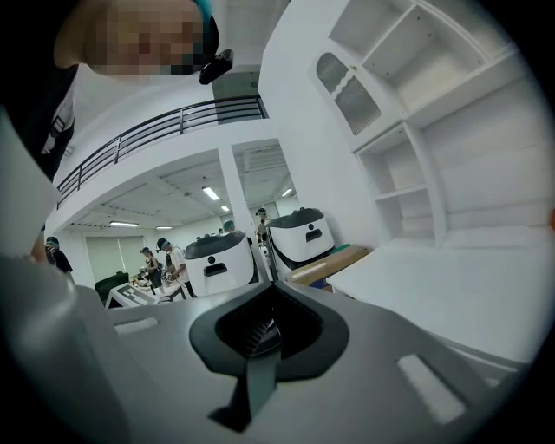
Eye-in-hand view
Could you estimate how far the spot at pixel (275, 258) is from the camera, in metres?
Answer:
1.202 metres
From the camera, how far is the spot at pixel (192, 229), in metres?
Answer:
4.087 metres
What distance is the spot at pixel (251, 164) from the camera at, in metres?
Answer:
2.843 metres
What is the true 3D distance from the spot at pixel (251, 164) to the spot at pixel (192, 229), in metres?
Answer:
3.087 metres
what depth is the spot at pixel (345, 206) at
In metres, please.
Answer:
1.028 metres
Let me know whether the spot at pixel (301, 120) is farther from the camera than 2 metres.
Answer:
No
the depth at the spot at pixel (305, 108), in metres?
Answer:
1.052 metres
